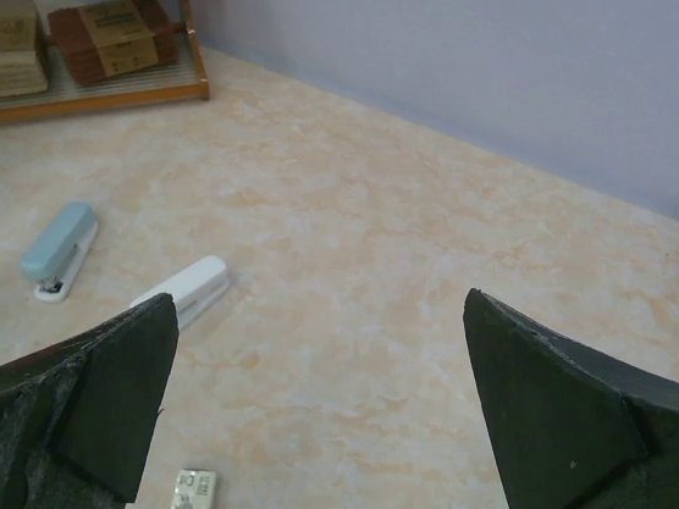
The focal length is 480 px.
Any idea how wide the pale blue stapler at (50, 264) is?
5.3 centimeters

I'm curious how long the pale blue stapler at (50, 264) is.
10.2 centimeters

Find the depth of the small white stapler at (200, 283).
45.3 centimeters

